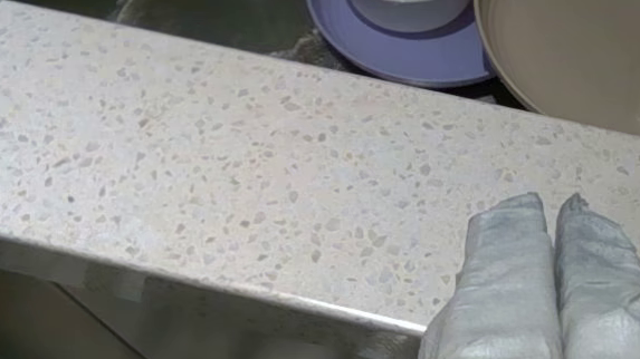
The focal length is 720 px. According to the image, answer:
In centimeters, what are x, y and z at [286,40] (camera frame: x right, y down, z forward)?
(-2.1, -10.3, 57.8)

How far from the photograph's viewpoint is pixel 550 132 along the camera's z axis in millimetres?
239

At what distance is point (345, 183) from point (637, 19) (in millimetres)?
353

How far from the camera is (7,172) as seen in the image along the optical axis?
28.0 cm

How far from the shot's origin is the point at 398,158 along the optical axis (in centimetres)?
25.9

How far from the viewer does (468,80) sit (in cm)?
51.3

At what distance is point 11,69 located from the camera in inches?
12.05

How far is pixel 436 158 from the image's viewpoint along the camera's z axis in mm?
255

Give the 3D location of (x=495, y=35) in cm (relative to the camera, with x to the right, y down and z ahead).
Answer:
(12.3, -10.2, 50.6)

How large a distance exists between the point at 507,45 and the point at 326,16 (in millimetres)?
139

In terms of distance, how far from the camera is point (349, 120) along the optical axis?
27.3 cm

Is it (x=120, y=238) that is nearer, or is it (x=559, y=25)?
(x=120, y=238)

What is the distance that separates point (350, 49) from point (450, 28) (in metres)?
0.077

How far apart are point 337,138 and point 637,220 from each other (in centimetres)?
11.0

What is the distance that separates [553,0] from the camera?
0.517m

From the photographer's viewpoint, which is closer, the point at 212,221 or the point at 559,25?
the point at 212,221

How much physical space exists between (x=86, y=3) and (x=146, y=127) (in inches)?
13.51

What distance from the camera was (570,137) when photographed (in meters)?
0.236

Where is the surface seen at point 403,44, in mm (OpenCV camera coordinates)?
(64, -100, 547)
